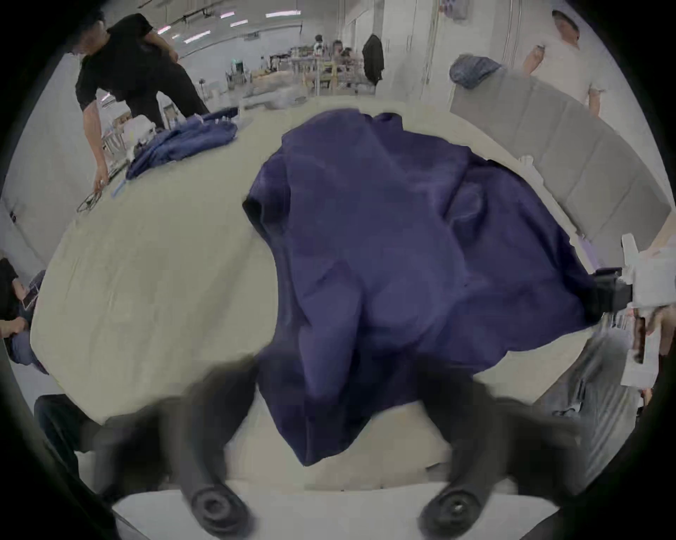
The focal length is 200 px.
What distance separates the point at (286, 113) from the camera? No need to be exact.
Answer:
around 0.51 metres
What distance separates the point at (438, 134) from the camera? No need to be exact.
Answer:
around 0.45 metres
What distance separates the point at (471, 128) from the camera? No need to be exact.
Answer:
around 0.61 metres
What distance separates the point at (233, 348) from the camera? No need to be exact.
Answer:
around 0.15 metres
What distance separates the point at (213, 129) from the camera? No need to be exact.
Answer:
around 0.36 metres
